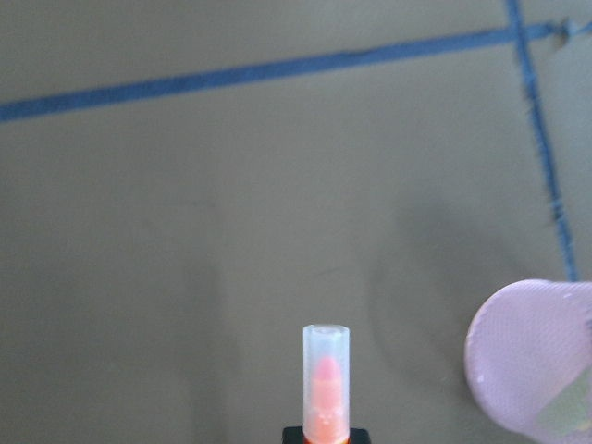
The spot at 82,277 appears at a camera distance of 8.4 inches.
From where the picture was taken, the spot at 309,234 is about 9.0 inches away.
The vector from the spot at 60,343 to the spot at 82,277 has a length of 1.3 inches.
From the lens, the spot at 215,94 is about 9.1 inches away.
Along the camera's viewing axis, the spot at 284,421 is 8.6 inches out.
